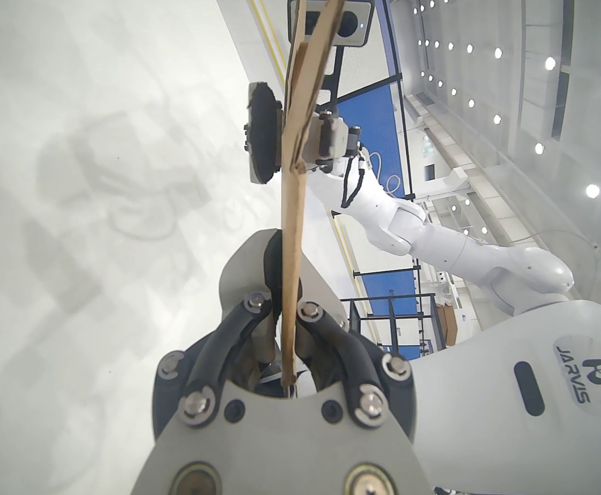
Question: Please tell me the depth of the surface at <43, 304> as seen from the camera. Report lengths in cm.
Answer: 15.1cm.

Question: Please tell me the depth of the carton at <300, 114> as seen from the camera. Report lengths in cm.
Answer: 6.9cm.

Question: Please tell me the depth of the surface at <160, 163> as seen from the camera. Report lengths in cm.
Answer: 27.2cm.

Question: Please tell me the depth of the surface at <484, 178> as seen from the camera. Report lengths in cm.
Answer: 480.5cm.

Question: Please tell me the depth of the surface at <532, 265> as seen from the camera. Report lengths in cm.
Answer: 42.6cm.

Question: Please tell me the depth of the surface at <486, 466> as seen from the camera. Report lengths in cm.
Answer: 27.6cm.

Question: For the surface at <462, 139> and the surface at <398, 59>, whose distance to the camera is larger?
Answer: The surface at <462, 139>.

